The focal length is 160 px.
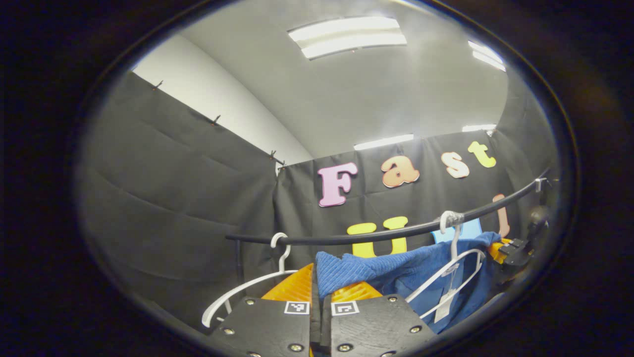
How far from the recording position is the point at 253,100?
1.757 m

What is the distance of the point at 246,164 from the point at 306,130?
5.678ft

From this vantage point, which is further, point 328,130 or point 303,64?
point 328,130

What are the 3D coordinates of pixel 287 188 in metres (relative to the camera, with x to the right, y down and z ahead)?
(-0.227, 0.074, 1.205)

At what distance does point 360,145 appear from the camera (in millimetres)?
2789

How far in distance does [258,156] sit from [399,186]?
3.546 ft

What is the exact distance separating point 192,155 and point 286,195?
0.731 meters

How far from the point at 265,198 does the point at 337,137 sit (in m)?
2.013

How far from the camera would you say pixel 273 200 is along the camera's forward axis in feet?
3.878

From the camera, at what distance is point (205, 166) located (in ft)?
2.512

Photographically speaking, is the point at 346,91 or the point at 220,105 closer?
the point at 220,105

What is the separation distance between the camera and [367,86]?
63.87 inches

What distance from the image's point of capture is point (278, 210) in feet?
3.566

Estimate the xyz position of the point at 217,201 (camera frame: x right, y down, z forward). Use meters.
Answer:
(-0.567, 0.138, 0.772)

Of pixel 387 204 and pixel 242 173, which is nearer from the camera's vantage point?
pixel 387 204

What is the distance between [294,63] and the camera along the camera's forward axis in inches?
55.00

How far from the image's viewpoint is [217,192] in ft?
2.605

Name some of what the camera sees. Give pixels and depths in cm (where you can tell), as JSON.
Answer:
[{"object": "white hanger", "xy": [451, 267]}, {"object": "paper tag", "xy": [445, 305]}, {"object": "rail", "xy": [396, 232], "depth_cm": 20.9}]
